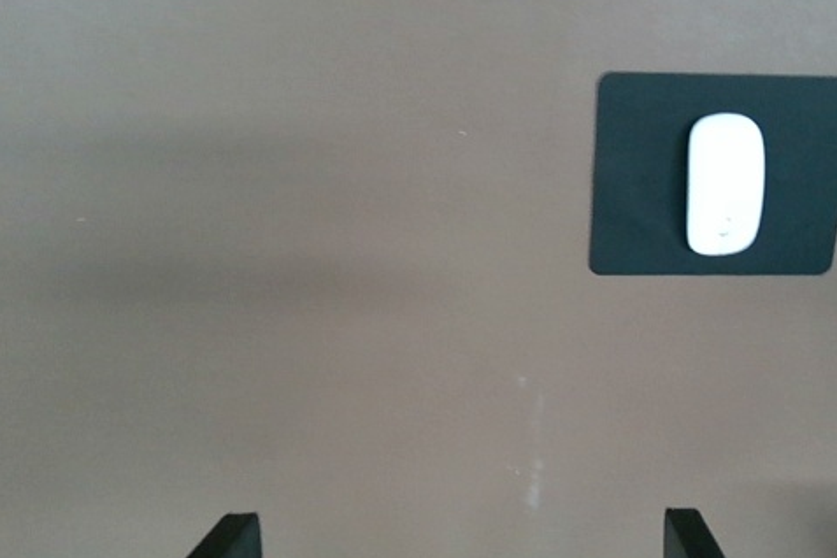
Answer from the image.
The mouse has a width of 5.9 cm.
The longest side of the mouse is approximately 11.2 cm.
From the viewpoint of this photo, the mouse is 51.8 cm away.
